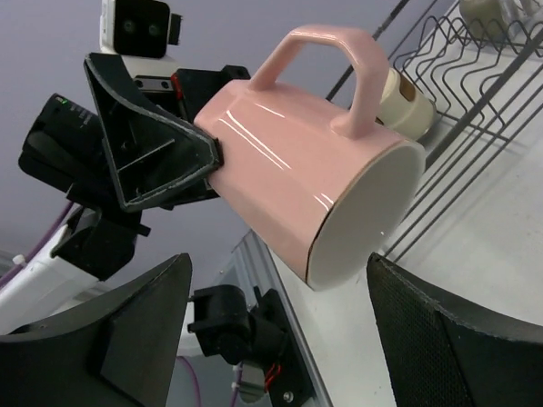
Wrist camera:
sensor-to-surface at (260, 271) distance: 67 cm
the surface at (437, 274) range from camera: 39 cm
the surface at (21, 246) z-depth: 67 cm
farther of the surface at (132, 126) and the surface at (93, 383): the surface at (132, 126)
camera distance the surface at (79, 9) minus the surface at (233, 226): -25 cm
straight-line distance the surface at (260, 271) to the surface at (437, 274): 35 cm
